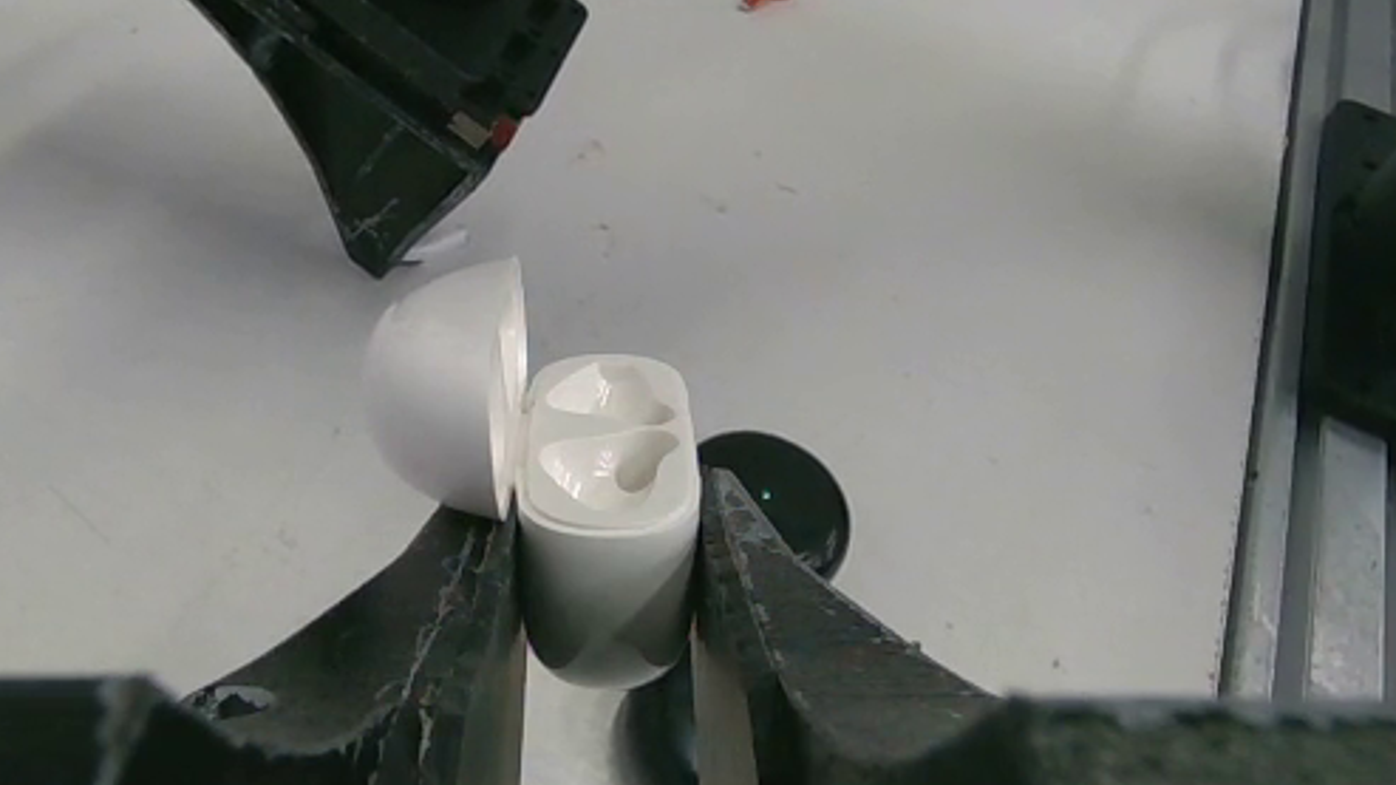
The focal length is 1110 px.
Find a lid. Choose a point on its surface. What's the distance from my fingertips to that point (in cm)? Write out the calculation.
Where the fingertips would meet: at (613, 497), depth ≈ 14.9 cm
Lid: at (448, 383), depth ≈ 11.7 cm
Ahead = object depth - fingertip depth = 11.7 - 14.9 = -3.2 cm
Right of the fingertips ≈ -1.7 cm
Down from the fingertips ≈ -1.6 cm
Distance = sqrt(ahead^2 + right^2 + down^2) = sqrt((-3.2)^2 + (-1.7)^2 + (-1.6)^2) = 4.0 cm
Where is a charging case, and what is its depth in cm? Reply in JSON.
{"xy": [613, 494], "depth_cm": 12.1}
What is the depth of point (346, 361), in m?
0.316
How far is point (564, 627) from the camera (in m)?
0.122
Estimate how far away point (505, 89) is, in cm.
26.1
